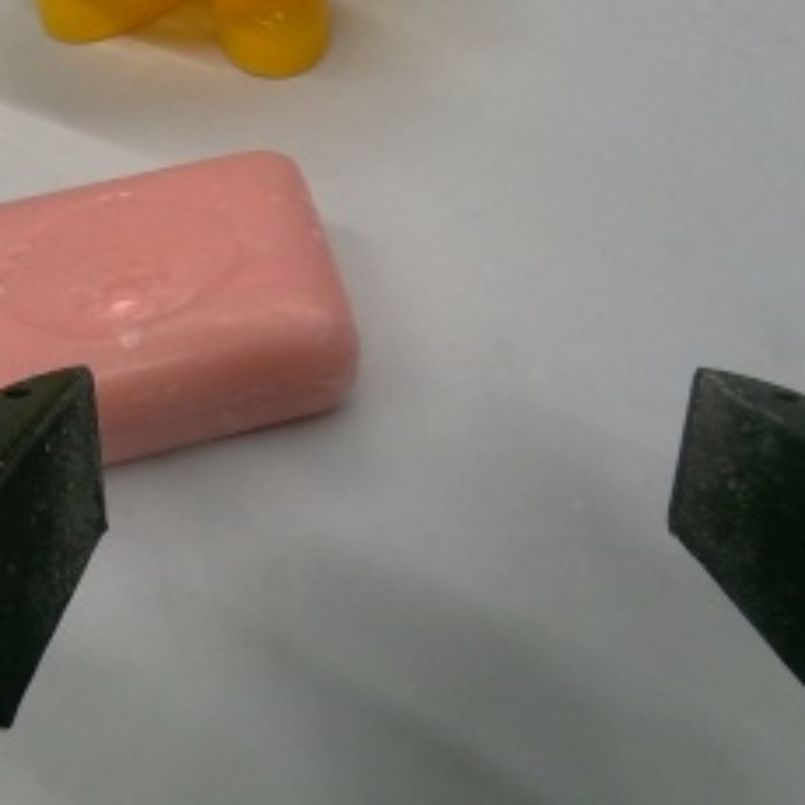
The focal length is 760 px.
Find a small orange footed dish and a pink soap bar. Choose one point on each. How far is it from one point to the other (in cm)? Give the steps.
Small orange footed dish: at (99, 1), depth ~ 21.2 cm
Pink soap bar: at (159, 278), depth ~ 13.3 cm
Gap in the image plane ~ 9.5 cm
Depth gap = 21.2 - 13.3 = 7.9 cm
Straight-line distance = sqrt(gap in the image plane**2 + depth gap**2) = sqrt(9.5**2 + 7.9**2) = 12.4 cm
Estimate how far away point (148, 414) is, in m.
0.13
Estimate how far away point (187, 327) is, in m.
0.13
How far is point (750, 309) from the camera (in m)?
0.16
